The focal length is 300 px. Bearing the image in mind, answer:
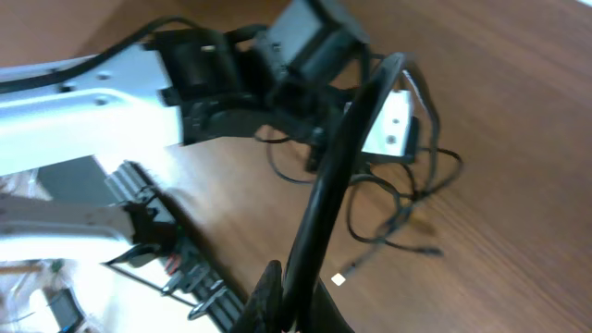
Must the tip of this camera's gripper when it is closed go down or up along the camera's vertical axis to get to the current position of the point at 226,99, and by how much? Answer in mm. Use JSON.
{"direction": "up", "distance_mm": 83}

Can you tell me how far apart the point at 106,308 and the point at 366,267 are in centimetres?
49.5

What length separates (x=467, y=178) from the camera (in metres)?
0.475

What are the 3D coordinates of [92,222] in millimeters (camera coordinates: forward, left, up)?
(356, 240, -68)

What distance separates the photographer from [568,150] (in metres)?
0.450

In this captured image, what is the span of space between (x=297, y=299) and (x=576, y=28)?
675 millimetres

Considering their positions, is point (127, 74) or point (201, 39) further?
point (201, 39)

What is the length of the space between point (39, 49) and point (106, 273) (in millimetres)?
655

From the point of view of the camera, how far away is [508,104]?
0.486 meters

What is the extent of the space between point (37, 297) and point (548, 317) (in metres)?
0.900

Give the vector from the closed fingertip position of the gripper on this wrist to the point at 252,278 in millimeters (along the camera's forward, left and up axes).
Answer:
(424, 71, -162)

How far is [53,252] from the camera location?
31.6 cm

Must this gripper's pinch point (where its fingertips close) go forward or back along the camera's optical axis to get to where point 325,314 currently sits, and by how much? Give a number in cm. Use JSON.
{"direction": "back", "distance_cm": 3.3}

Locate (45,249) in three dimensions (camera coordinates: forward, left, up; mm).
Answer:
(305, 254, -86)

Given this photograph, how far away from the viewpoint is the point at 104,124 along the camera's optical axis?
0.623 ft

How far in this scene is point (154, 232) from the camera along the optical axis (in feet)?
1.484

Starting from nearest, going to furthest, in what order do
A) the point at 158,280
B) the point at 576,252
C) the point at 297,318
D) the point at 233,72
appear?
the point at 297,318
the point at 233,72
the point at 576,252
the point at 158,280

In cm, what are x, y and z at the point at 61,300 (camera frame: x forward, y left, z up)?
(59.0, 46.0, -26.8)

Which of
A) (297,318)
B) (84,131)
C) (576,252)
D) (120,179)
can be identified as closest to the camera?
(297,318)

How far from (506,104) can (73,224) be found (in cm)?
63.5

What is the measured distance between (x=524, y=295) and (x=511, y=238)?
0.259ft

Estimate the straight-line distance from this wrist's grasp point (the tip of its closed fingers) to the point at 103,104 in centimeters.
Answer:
16.8

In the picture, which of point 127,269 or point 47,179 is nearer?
point 127,269

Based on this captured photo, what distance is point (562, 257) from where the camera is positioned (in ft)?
1.379

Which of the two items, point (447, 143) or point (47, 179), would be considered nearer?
point (447, 143)

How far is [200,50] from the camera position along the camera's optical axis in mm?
229

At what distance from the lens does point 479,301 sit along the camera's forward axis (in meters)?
0.431
